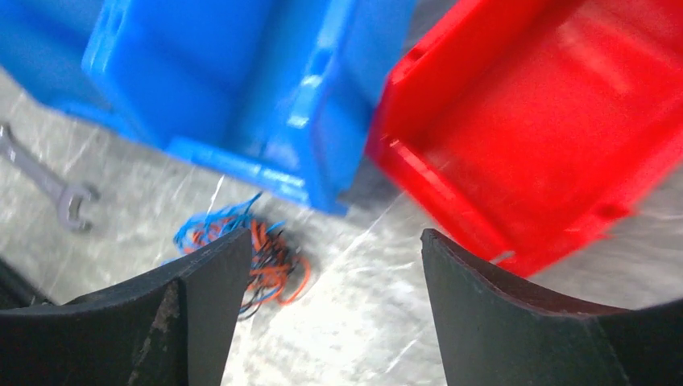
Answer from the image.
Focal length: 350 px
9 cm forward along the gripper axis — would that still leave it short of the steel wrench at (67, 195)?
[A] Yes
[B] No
[A] Yes
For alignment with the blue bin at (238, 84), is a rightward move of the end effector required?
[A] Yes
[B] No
[B] No
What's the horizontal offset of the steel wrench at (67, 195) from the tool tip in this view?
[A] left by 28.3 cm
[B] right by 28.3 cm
[A] left by 28.3 cm
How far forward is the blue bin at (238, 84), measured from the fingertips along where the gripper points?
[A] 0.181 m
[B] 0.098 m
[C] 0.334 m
[A] 0.181 m
